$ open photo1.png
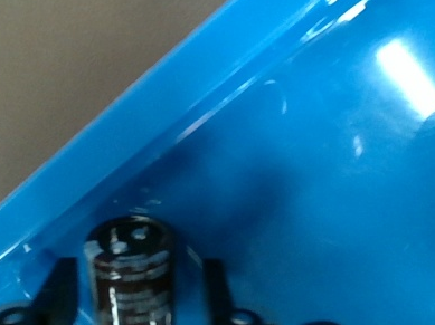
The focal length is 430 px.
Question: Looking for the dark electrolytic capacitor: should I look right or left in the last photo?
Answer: Left.

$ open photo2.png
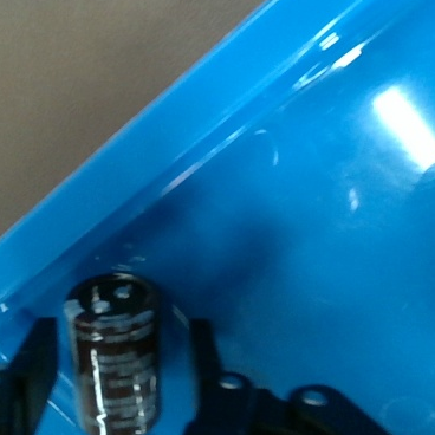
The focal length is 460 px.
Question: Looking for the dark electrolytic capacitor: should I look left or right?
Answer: Left.

